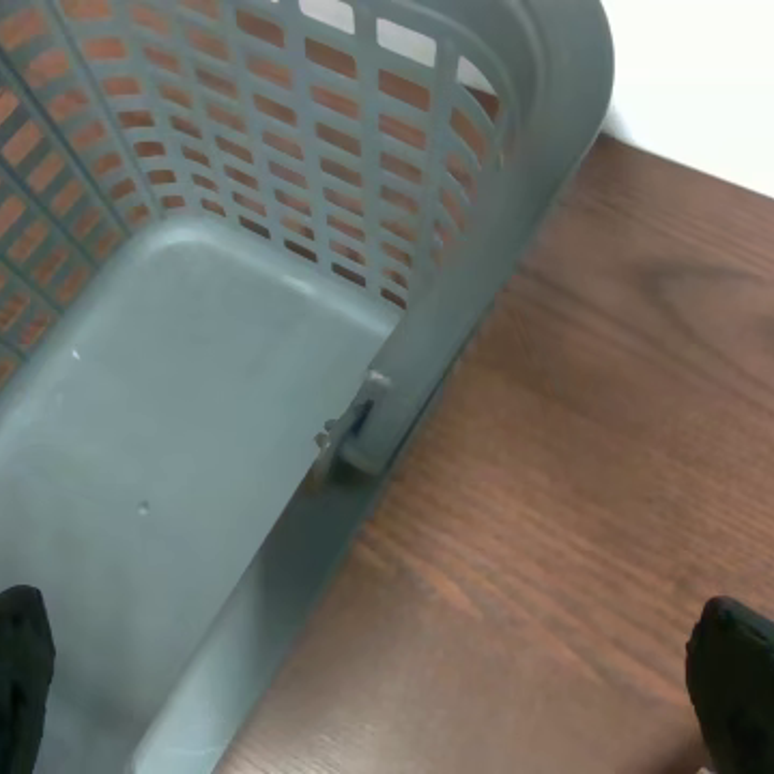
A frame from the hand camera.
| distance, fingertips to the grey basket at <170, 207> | 16in. |
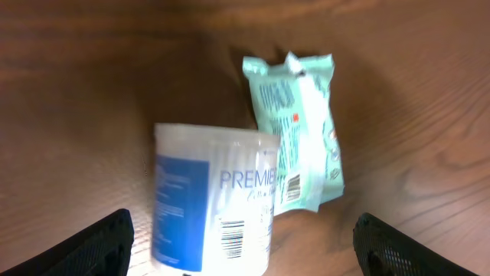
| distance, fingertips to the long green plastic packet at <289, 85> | 5in. |
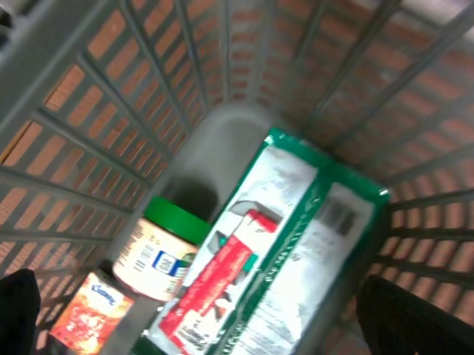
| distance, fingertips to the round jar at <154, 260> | 8in. |
